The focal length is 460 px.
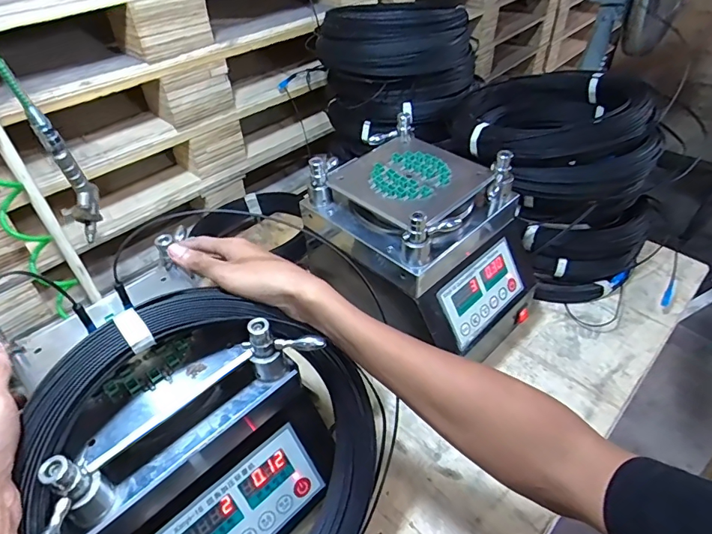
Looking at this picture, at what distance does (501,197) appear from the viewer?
0.623 meters

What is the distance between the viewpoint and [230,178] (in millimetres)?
1019

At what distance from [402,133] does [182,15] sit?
454 mm

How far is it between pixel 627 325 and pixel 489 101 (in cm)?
48.0

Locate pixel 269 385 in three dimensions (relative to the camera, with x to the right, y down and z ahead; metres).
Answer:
(-0.083, 0.113, 0.437)

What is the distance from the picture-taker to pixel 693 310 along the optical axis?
1800mm

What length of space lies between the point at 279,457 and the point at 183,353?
143mm

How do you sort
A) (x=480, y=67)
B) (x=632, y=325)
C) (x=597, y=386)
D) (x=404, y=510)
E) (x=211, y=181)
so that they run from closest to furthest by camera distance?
(x=404, y=510), (x=597, y=386), (x=632, y=325), (x=211, y=181), (x=480, y=67)

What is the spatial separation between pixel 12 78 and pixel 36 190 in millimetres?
217

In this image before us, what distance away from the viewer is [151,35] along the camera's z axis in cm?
78.0

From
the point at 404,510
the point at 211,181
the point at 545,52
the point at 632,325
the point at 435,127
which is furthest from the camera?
the point at 545,52

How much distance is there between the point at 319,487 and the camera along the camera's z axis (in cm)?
48.1

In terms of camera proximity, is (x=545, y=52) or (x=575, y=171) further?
(x=545, y=52)

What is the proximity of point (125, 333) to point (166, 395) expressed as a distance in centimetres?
6.8

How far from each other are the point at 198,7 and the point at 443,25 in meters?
0.444

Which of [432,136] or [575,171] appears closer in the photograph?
[575,171]

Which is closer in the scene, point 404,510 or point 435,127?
point 404,510

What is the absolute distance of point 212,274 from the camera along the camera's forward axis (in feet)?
1.375

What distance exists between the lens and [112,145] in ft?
2.745

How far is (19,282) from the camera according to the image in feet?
2.635

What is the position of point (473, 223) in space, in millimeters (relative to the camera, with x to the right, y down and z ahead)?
(155, -57, 605)

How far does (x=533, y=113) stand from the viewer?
880mm

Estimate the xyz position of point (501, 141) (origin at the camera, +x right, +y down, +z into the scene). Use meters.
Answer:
(0.222, -0.192, 0.698)
